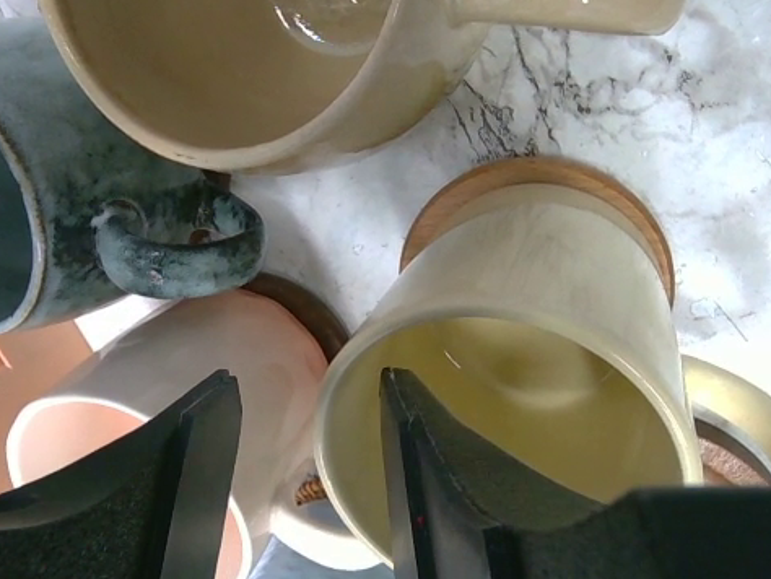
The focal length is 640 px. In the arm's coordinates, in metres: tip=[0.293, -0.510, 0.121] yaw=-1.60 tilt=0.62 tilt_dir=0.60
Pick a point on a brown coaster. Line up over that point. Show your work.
Brown coaster: pixel (545, 169)
Spot straight below the gripper: (308, 383)
Offset right in the picture ~ 0.040 m
Offset up in the picture ~ 0.038 m
Picture right, in the arm's axes = (cos(yaw), sin(yaw)) = (cos(-1.60), sin(-1.60)) = (-0.029, -1.000)
Picture up, in the arm's axes = (-sin(yaw), cos(yaw)) = (1.000, -0.029)
Move = offset right * picture right + offset up * picture up = 0.040 * (-0.029, -1.000) + 0.038 * (1.000, -0.029) = (0.037, -0.041) m
New position = tip + move = (0.293, -0.510) + (0.037, -0.041) = (0.330, -0.551) m
Distance to move = sqrt(0.037**2 + (-0.041)**2) = 0.055 m
Already lined up (within 0.02 m)? 0.055 >= 0.02, so no
